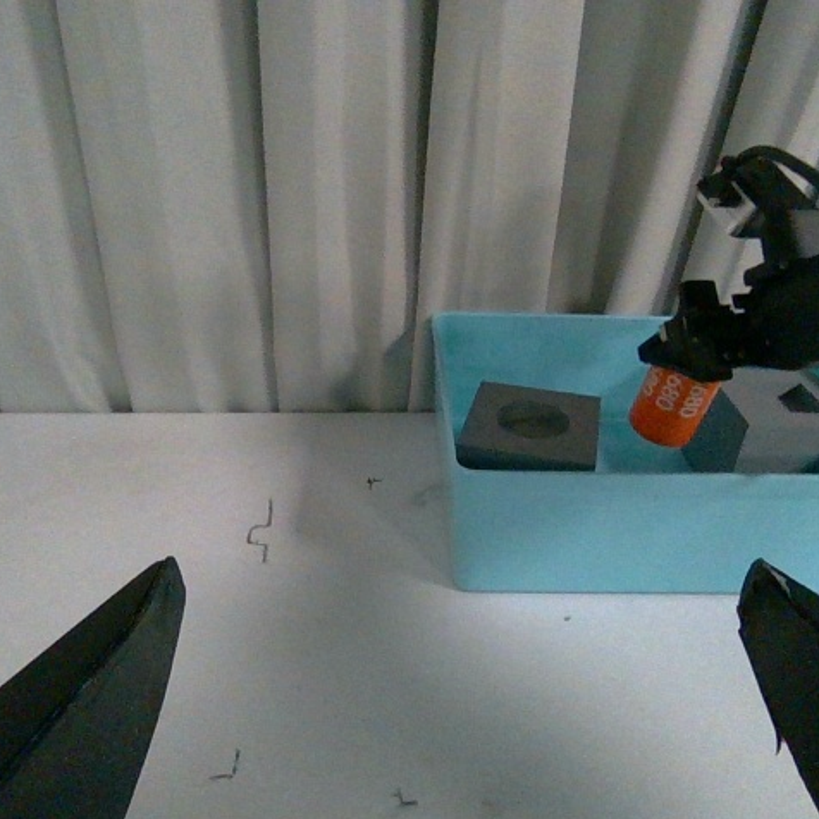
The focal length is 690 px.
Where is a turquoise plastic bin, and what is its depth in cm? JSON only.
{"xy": [708, 529], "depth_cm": 41.6}
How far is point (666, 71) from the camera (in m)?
0.49
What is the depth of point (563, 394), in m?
0.51
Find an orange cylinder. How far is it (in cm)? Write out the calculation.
Location: (670, 408)
Edge pixels: (641, 389), (701, 419)
Size in the image = √((701 - 641)² + (419 - 389)²) = 67 px
Actual size ≈ 4.0 cm
Distance from the camera = focal length · actual size / size in the image = 690 · 4.0 / 67 = 41.2 cm
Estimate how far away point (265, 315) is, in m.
0.59
